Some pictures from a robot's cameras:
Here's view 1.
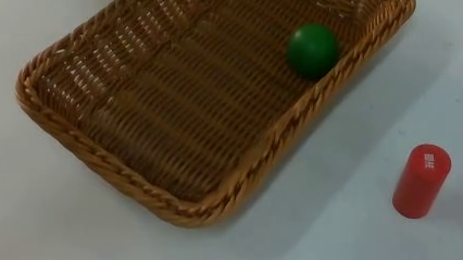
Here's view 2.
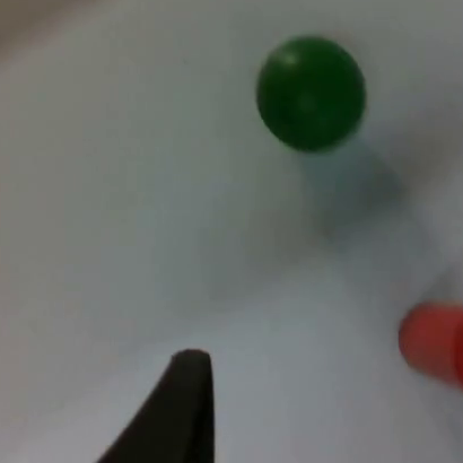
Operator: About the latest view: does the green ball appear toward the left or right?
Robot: right
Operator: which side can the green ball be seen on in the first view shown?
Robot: right
